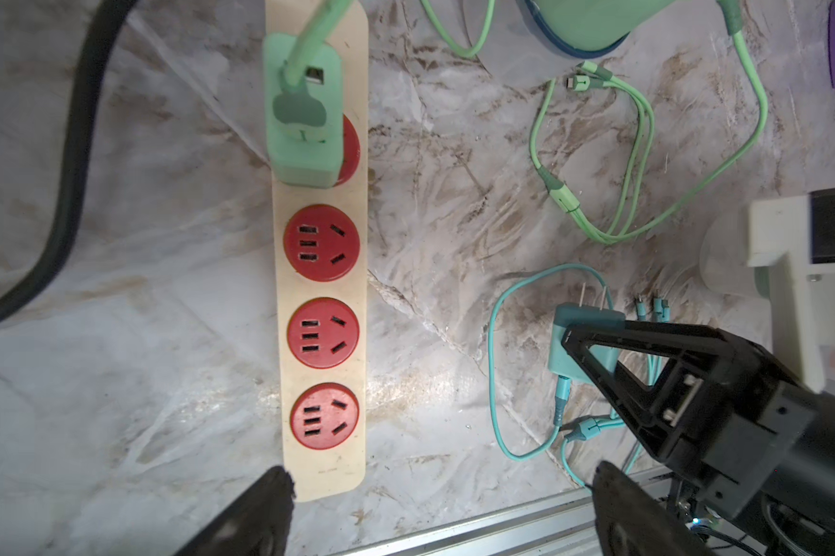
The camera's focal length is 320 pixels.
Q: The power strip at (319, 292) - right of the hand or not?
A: no
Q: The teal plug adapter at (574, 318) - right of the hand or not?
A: yes
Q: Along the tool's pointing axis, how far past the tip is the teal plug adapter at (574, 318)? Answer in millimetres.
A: 119 millimetres more.
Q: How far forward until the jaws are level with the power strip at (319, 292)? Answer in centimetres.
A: 8.9 centimetres along the approach axis.
